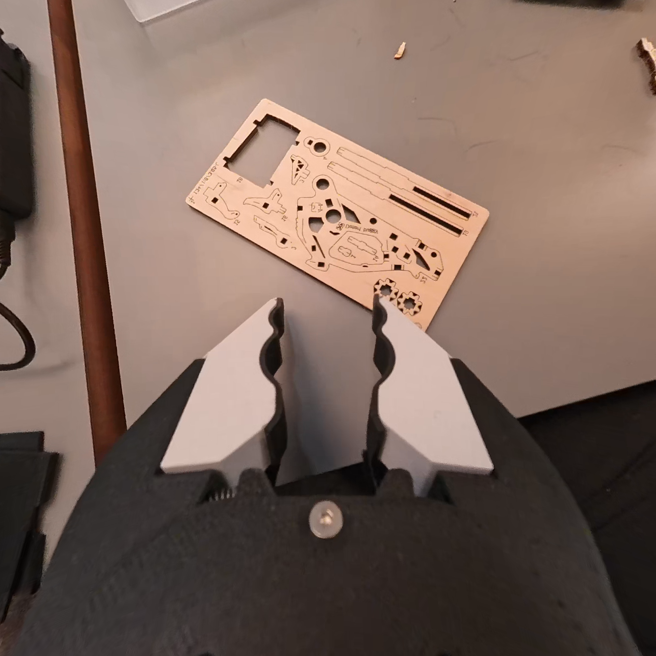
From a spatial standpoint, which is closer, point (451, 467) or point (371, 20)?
point (451, 467)

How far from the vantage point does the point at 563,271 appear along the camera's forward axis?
165mm

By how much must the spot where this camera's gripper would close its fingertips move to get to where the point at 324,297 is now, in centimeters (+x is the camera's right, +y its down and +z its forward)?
(-0.2, -0.3, 1.2)

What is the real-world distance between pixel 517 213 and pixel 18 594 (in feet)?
1.089

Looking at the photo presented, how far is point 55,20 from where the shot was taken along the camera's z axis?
0.648ft

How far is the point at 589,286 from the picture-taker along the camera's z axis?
6.41 inches

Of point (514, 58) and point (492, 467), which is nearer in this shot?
point (492, 467)

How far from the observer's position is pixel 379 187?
174 millimetres

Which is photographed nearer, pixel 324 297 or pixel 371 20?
pixel 324 297

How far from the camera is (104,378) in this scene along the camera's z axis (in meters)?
0.153

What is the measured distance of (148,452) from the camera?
6.4cm

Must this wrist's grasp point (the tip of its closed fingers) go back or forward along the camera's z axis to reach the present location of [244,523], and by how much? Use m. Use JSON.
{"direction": "back", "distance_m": 0.103}

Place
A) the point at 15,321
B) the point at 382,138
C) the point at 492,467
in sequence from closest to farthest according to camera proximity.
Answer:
the point at 492,467 < the point at 15,321 < the point at 382,138

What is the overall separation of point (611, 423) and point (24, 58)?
0.439m

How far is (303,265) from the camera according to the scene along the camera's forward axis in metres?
0.164

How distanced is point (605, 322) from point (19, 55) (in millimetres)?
407

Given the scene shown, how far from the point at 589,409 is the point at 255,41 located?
326mm

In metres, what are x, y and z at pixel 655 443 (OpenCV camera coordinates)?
(0.183, 0.065, 0.154)

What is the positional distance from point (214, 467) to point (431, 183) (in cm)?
18.8

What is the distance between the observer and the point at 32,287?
0.527 feet

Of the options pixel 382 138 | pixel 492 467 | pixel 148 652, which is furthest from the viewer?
pixel 382 138

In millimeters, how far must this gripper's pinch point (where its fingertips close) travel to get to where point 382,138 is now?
120

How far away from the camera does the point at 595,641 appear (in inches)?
1.55

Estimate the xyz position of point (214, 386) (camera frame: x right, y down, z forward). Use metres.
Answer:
(-0.034, 0.017, 0.081)

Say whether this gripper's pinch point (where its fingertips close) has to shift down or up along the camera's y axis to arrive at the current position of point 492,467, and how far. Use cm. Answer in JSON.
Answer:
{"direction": "down", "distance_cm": 4.6}

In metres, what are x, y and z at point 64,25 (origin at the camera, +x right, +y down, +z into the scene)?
(-0.191, -0.219, 0.199)

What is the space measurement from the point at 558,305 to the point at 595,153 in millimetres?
109
